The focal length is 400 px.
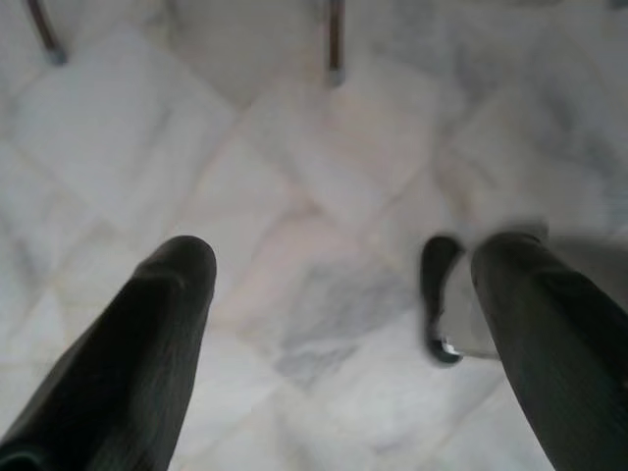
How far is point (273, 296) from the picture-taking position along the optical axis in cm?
59.7

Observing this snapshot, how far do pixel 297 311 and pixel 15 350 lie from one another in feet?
1.514

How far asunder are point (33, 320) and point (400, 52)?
2.289 ft

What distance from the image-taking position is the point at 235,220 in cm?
59.9

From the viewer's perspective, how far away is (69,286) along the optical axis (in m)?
0.624

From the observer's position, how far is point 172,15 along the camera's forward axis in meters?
0.595

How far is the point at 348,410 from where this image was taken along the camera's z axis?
0.591m

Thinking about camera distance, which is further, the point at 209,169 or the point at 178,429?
the point at 209,169

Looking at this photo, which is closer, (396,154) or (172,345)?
(172,345)

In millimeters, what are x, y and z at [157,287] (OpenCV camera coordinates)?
(-30, 10, 74)

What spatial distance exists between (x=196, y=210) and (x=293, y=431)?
14.28 inches

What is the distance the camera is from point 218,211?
0.600 meters

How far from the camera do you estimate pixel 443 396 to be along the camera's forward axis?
0.579 m

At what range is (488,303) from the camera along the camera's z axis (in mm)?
96

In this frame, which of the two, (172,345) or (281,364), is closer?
(172,345)

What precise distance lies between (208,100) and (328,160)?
201mm

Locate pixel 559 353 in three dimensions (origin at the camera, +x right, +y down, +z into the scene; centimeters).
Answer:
(4.1, 2.0, 6.8)

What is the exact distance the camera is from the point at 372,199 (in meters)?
0.583

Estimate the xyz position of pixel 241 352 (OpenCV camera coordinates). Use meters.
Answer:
(-0.114, 0.178, 0.602)

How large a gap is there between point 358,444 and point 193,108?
1.832ft

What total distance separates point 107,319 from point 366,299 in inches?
21.15
